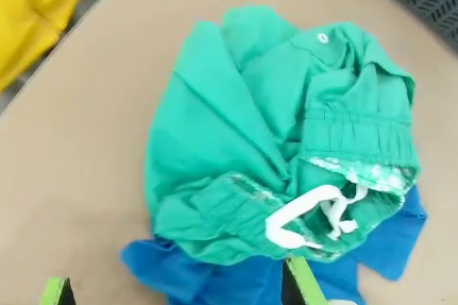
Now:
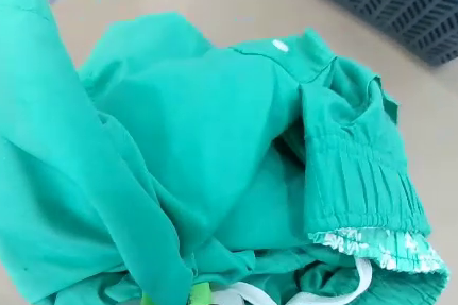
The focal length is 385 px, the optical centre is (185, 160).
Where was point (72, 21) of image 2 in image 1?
out of view
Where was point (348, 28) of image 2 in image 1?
[394, 13]
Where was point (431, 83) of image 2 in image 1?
out of view
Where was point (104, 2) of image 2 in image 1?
out of view
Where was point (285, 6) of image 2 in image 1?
out of view
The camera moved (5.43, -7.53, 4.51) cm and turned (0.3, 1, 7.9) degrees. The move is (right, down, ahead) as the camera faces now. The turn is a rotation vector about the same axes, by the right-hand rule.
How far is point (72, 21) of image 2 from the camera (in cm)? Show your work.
Match in image 1: out of view, so can't triangulate
Depth by eye ≈ 37.7 cm
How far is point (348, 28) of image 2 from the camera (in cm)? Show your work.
Match in image 1: (394, 13)
Lens distortion: too large to triangulate
Depth by eye ≈ 37.3 cm
